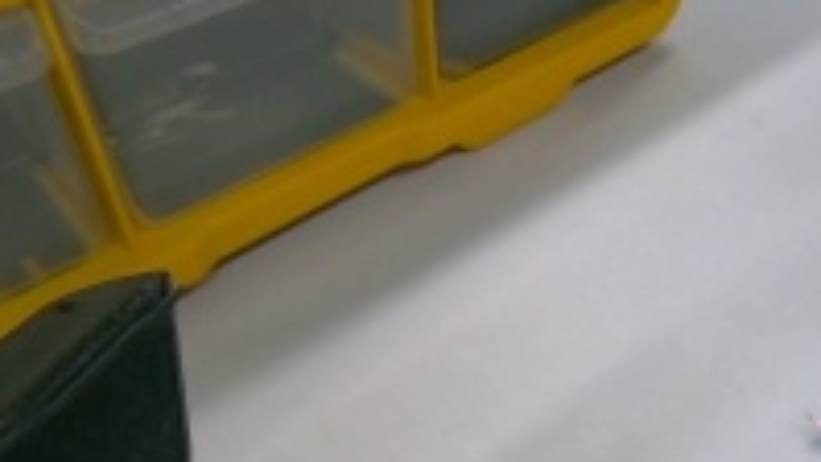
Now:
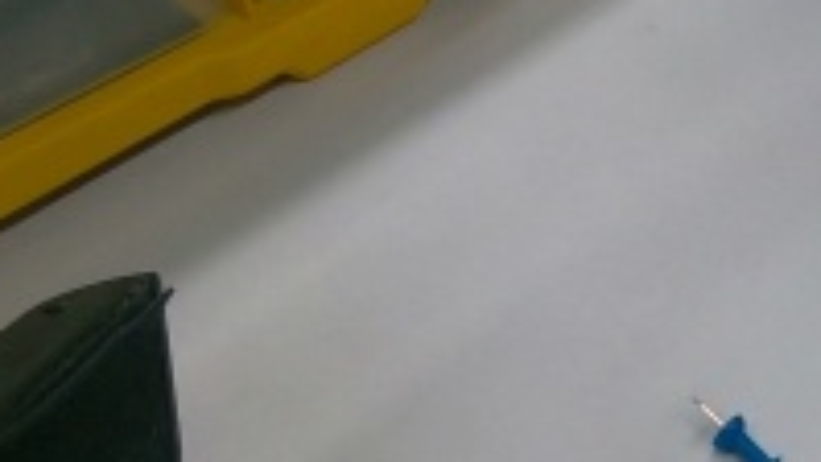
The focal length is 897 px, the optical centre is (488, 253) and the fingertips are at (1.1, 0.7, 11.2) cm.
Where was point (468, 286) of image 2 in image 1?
[615, 321]
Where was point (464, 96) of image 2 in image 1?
[603, 170]
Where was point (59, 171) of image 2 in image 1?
[283, 213]
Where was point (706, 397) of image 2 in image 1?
[818, 413]
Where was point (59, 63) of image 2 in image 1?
[291, 128]
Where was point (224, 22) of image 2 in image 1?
[414, 102]
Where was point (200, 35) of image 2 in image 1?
[395, 111]
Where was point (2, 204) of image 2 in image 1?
[241, 236]
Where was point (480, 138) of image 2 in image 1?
[619, 204]
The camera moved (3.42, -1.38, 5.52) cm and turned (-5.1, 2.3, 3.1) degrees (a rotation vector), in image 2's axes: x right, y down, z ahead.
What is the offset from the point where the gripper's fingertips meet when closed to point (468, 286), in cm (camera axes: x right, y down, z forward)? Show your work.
Same point in image 1: (615, 321)
Lens distortion: small
Corrected for the turn = (615, 321) rotated by (5.1, -2.3, -3.1) degrees = (579, 235)
Parallax in x = 579 - 468 = 111 px
Pixels from centre = 579 - 488 = 91 px
Depth = (focal length · move right - pixels from centre · move ahead) / parallax = (897 · 3.42 - 91 · 5.52) / 111 = (3067.74 - 502.32) / 111 = 2565.42 / 111 = 23.1 cm
Right of the camera = (x - centre x) · depth / focal length = (468 - 488) · 23.1 / 897 = -0.5 cm
Down from the camera = (y - centre y) · depth / focal length = (286 - 253) · 23.1 / 897 = 0.8 cm
From the fingertips = (right, down, depth) - fingertips = (-0.5, 0.8, 23.1) - (1.1, 0.7, 11.2) = (-1.6, 0.1, 11.9) cm
Would closing now pinch that exact spot? no
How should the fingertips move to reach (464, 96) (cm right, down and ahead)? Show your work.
Same point in image 1: (603, 170)
Lens distortion: small
Corrected for the turn = (603, 170) rotated by (5.1, -2.3, -3.1) degrees = (561, 84)
Parallax in x = 561 - 464 = 97 px
Pixels from centre = 561 - 488 = 73 px
Depth = (focal length · move right - pixels from centre · move ahead) / parallax = (897 · 3.42 - 73 · 5.52) / 97 = (3067.74 - 402.96) / 97 = 2664.78 / 97 = 27.5 cm
Right of the camera = (x - centre x) · depth / focal length = (464 - 488) · 27.5 / 897 = -0.7 cm
Down from the camera = (y - centre y) · depth / focal length = (96 - 253) · 27.5 / 897 = -4.8 cm
From the fingertips = (right, down, depth) - fingertips = (-0.7, -4.8, 27.5) - (1.1, 0.7, 11.2) = (-1.8, -5.5, 16.3) cm
Would closing now pinch that exact spot? no
